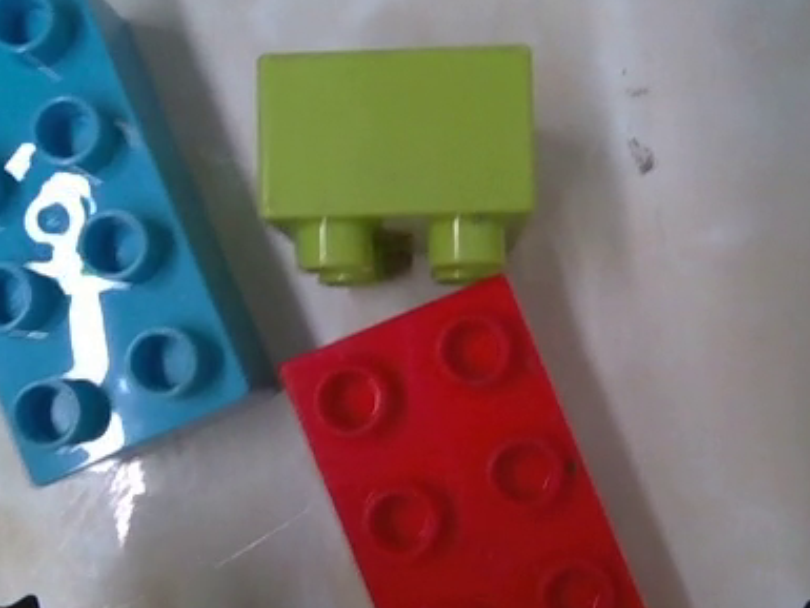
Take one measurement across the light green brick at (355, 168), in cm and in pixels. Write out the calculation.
Actual span ≈ 3.1 cm
Edges: (257, 171), (534, 163)
Apparent span = √((534 − 257)² + (171 − 163)²) = 277 px
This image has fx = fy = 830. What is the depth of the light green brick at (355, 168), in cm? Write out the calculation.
Distance = focal length × actual span / apparent span = 830 × 3.1 / 277 = 9.3 cm
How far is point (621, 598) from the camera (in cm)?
10.2
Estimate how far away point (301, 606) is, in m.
0.122
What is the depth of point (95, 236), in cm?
10.5
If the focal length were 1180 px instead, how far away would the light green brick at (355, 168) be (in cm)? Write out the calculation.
Distance = focal length × actual span / apparent span = 1180 × 3.1 / 277 = 13.2 cm
